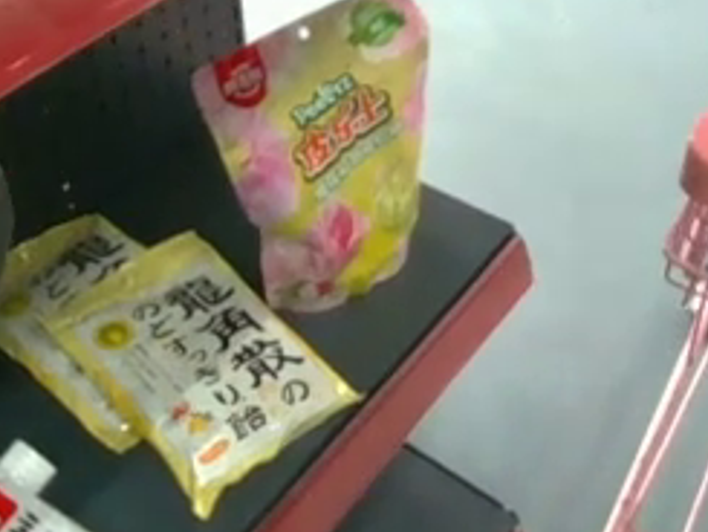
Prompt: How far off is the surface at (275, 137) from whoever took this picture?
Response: 60.3 centimeters

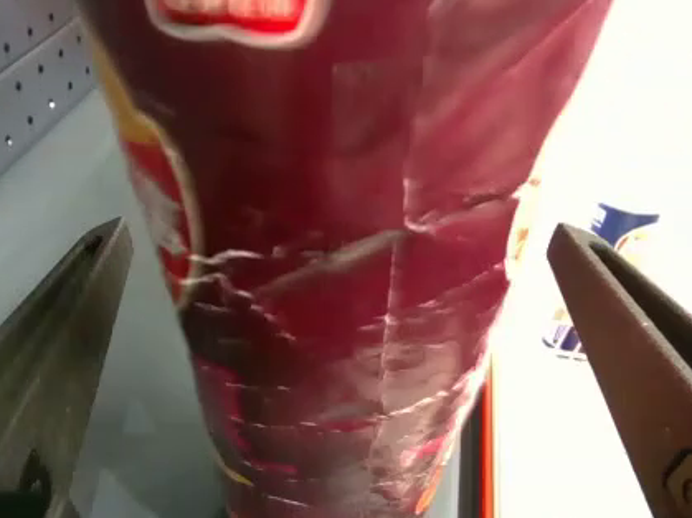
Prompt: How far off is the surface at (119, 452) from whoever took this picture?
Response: 20.4 centimeters

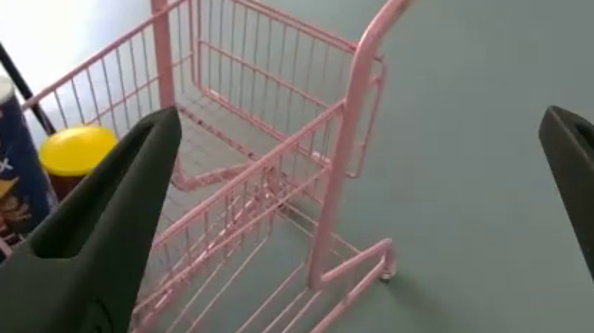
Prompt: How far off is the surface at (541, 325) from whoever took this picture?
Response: 117.4 centimeters

